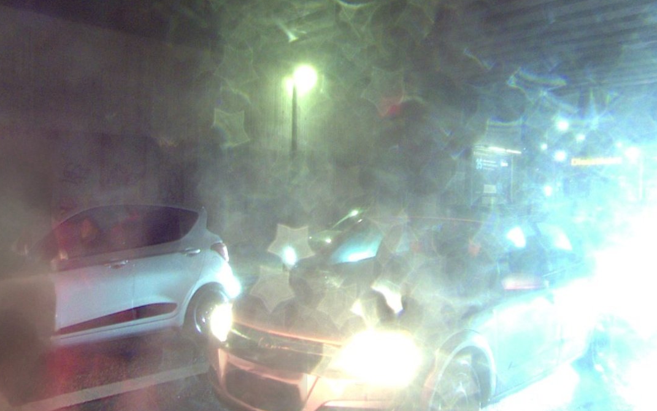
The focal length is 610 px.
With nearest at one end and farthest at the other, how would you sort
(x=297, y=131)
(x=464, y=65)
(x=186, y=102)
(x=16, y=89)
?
(x=16, y=89) → (x=186, y=102) → (x=297, y=131) → (x=464, y=65)

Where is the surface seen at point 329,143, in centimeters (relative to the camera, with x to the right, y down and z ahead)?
(0, -173, 1799)

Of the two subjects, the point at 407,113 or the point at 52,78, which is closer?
the point at 52,78

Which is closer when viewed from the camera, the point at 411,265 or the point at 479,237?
the point at 479,237

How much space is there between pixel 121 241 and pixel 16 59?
691 cm

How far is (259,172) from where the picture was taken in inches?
617

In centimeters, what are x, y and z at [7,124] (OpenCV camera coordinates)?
(-589, -143, 1042)

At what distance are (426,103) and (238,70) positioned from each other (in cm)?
909

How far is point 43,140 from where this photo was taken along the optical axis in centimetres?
1093

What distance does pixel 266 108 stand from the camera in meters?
15.9

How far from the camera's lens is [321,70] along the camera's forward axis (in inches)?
769

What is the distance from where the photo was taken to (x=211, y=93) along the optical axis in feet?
46.9

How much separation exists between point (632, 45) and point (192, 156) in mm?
11393

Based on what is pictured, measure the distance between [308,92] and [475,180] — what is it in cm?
1005

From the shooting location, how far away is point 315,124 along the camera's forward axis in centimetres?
1741

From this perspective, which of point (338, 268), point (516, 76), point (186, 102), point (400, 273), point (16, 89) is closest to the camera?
point (338, 268)

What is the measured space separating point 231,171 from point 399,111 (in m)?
7.96

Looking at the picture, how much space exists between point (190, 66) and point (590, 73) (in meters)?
13.0

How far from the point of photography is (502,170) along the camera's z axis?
26.9m

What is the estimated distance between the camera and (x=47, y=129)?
1102cm

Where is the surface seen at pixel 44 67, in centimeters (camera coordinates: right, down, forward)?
(-542, -255, 1093)

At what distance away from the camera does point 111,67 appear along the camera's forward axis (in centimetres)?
1213

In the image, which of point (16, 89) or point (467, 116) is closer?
point (16, 89)
